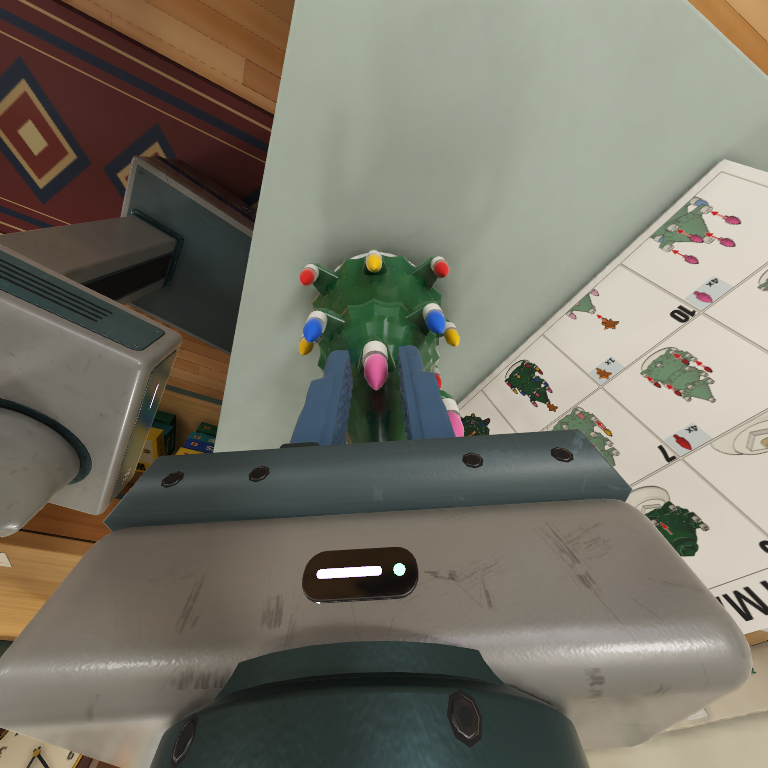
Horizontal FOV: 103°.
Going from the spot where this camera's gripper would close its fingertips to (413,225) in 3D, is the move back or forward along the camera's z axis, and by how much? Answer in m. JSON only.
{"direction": "forward", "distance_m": 0.143}

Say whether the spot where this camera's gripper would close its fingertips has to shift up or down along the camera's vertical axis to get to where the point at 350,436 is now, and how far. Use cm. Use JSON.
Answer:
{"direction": "down", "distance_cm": 4.1}

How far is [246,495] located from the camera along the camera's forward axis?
6.6 cm

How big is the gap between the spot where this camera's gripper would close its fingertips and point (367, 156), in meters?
0.226

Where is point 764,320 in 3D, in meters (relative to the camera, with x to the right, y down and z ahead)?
(0.314, -0.052, 0.249)

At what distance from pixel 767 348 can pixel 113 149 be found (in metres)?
1.519

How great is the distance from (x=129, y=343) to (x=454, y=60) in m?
0.422

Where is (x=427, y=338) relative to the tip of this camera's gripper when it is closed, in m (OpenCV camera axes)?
(0.040, -0.026, 0.080)

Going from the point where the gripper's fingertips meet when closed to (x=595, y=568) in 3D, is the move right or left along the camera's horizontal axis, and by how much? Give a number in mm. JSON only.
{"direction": "right", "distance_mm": 39}

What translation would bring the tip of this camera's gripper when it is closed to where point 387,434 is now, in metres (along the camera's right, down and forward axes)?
(0.007, 0.038, 0.001)

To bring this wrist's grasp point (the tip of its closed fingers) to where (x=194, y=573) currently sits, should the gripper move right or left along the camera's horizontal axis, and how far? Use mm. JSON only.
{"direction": "left", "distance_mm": 28}

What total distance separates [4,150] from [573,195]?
1.597 m

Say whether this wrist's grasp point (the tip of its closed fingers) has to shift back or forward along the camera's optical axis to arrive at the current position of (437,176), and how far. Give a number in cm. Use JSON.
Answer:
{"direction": "forward", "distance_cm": 12.1}

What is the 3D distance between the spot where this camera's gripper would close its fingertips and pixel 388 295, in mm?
126

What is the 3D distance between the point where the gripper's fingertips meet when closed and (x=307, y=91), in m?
0.254

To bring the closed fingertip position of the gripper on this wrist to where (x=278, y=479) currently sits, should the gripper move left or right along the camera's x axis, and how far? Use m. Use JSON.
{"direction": "left", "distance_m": 0.019}

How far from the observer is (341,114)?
0.258 meters

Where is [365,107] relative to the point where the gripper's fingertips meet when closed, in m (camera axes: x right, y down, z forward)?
(-0.011, -0.224, 0.093)

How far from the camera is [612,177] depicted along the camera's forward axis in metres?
0.288

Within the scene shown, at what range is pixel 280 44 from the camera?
82.7 centimetres
